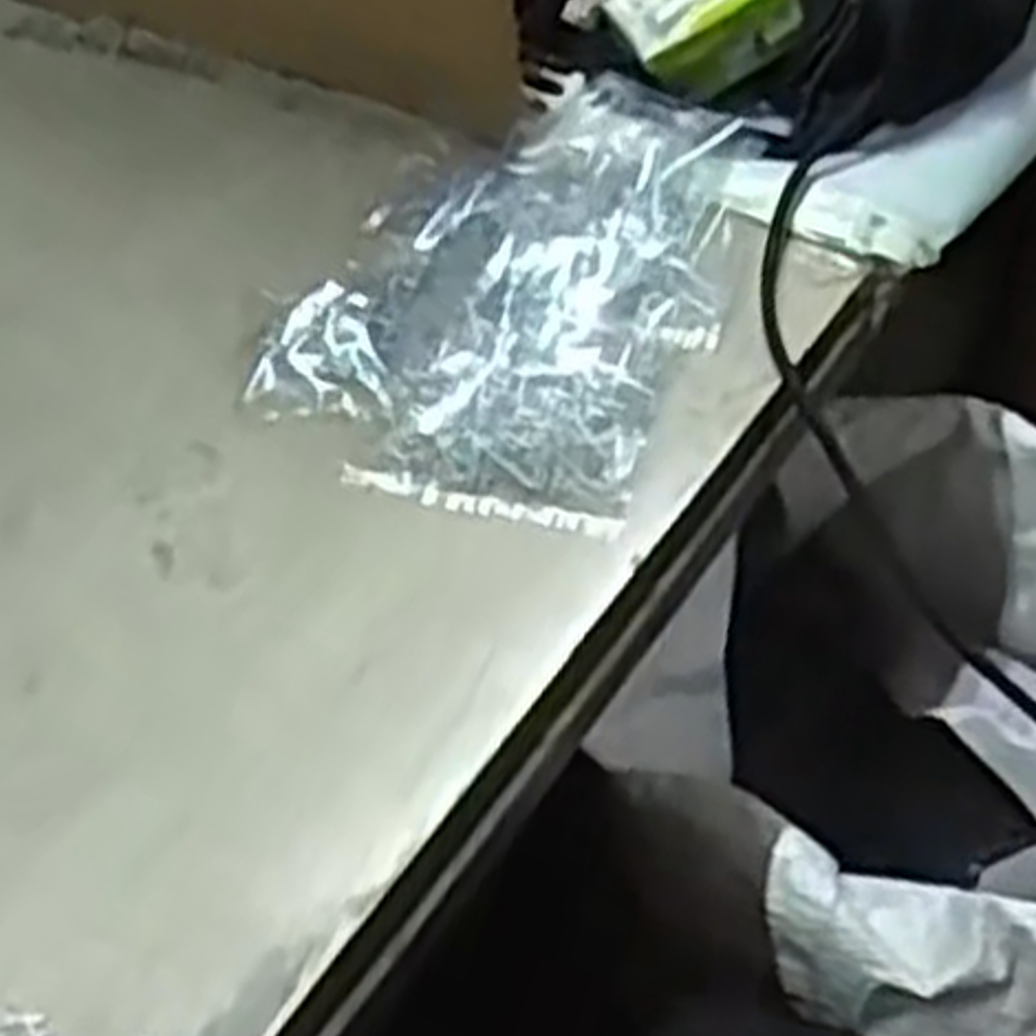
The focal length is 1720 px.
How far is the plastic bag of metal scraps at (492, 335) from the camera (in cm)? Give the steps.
Endpoints: (623, 80), (407, 498)
Actual size: about 17.7 cm
Size in pixels = sqrt((623 - 407)^2 + (498 - 80)^2) = 471 px
Depth = focal length * actual size / size in pixels = 1720 * 17.7 / 471 = 64.6 cm
